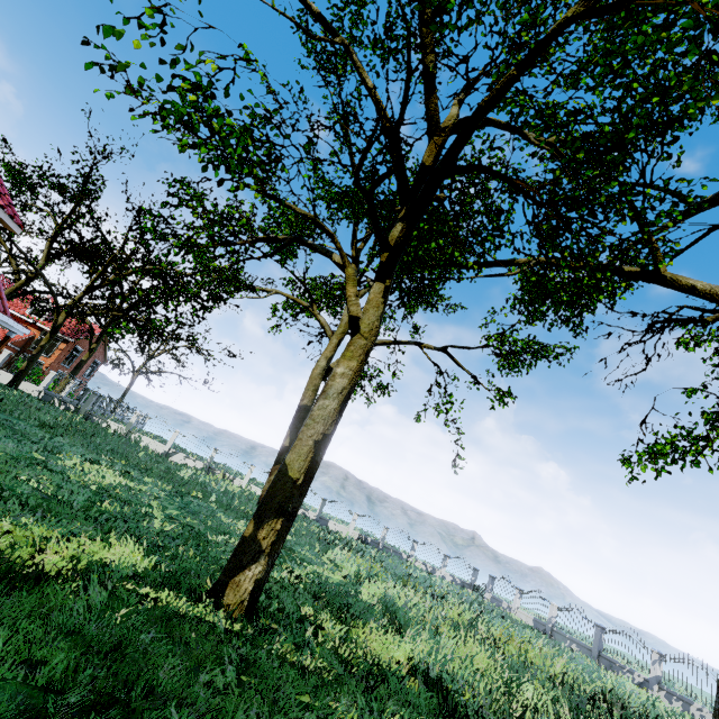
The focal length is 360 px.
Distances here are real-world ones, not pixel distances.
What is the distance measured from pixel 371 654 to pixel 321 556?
984 cm

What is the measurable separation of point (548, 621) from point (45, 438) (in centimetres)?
3026

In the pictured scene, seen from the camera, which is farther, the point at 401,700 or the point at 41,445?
the point at 41,445

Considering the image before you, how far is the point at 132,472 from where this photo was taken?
14.5m

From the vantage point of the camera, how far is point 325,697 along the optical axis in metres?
4.59

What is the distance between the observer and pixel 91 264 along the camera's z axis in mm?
27484

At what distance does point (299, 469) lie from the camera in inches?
276

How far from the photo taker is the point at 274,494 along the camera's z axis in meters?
6.76

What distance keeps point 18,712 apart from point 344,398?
605 centimetres

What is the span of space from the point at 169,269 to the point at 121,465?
16.8 m

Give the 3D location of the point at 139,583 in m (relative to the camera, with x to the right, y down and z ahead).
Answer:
(-3.22, 3.29, 5.27)

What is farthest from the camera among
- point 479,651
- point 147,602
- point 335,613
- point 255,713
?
point 479,651

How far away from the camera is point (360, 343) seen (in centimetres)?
852

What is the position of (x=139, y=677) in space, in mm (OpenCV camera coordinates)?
(-2157, 3128, 3531)

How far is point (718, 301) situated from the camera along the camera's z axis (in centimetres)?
938

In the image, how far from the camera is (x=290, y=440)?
2188 centimetres

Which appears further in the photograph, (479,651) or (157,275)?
(157,275)

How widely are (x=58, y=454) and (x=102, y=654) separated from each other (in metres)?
11.2

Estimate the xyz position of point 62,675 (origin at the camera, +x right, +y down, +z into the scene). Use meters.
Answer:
(-2.52, 2.68, 3.04)

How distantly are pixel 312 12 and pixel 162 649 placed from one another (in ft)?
51.9

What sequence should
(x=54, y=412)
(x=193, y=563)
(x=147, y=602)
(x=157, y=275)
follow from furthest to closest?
(x=54, y=412)
(x=157, y=275)
(x=193, y=563)
(x=147, y=602)

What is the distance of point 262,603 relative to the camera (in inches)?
272

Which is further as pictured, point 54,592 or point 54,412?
point 54,412
